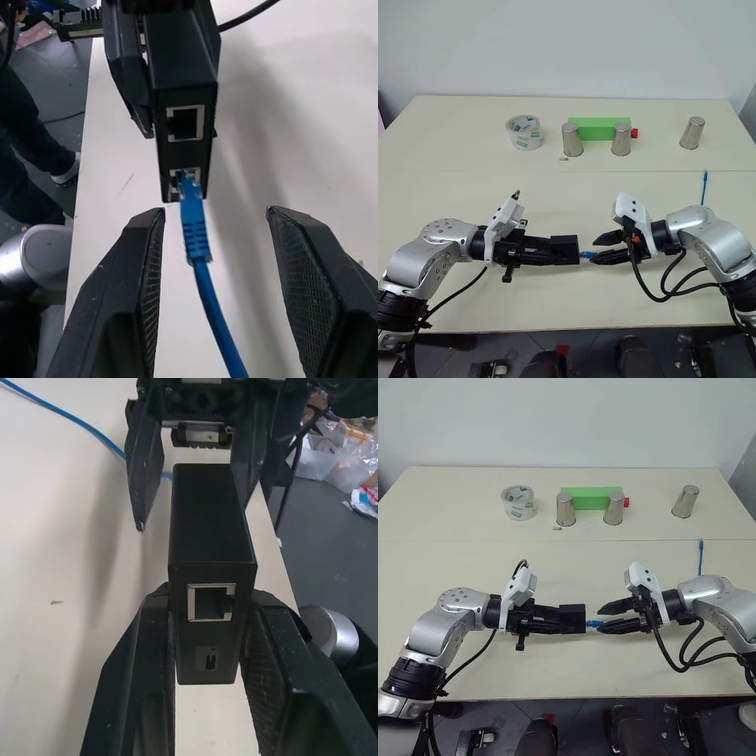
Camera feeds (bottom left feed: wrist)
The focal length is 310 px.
Quick check: width of the small matte black plastic box located at <210, 532>? Answer: 21 millimetres
How far into the scene is the small matte black plastic box located at <210, 532>, counting from the camera? Answer: 79 millimetres
